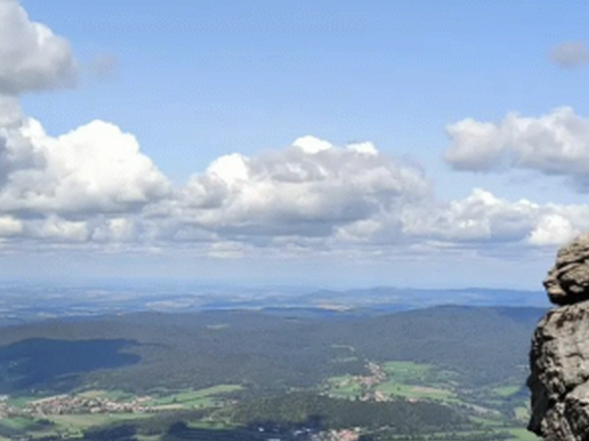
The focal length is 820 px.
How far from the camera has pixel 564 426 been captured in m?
17.0

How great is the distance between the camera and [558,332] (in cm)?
1749

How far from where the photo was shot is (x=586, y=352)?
669 inches

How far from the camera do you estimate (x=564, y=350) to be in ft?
56.7

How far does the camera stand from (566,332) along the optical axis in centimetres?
1737

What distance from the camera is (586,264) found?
58.7ft

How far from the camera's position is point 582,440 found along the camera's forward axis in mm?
16671

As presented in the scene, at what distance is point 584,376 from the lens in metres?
16.9
